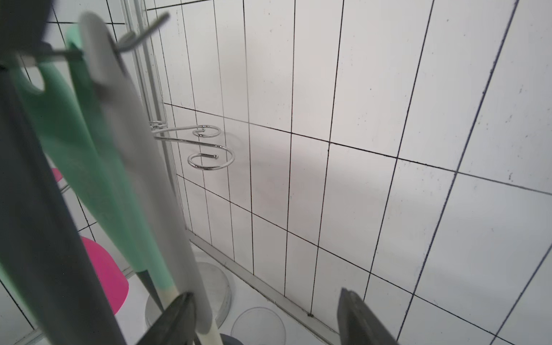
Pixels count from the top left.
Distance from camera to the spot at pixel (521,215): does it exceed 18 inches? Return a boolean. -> false
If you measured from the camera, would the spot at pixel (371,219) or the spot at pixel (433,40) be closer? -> the spot at pixel (433,40)
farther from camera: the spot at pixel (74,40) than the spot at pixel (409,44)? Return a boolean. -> false
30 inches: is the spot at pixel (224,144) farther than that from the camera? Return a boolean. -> false
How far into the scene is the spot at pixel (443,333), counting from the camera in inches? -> about 12.1 inches
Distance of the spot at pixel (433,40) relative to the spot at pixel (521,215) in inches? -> about 6.4 inches
